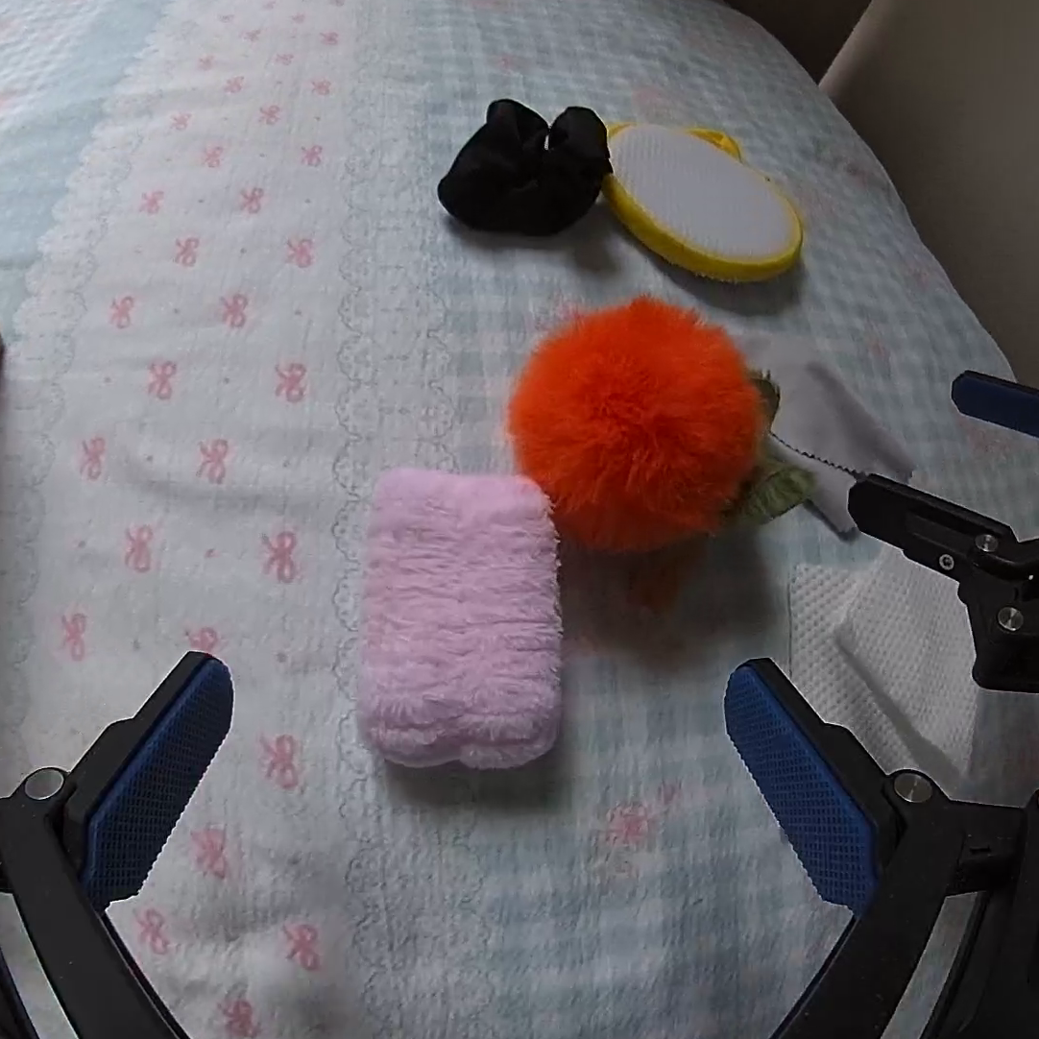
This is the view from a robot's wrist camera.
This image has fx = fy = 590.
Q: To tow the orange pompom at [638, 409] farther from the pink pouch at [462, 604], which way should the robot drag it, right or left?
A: right
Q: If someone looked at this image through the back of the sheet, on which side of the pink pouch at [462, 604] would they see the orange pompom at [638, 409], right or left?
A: left
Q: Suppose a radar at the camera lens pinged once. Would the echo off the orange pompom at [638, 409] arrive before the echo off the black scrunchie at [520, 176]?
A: yes
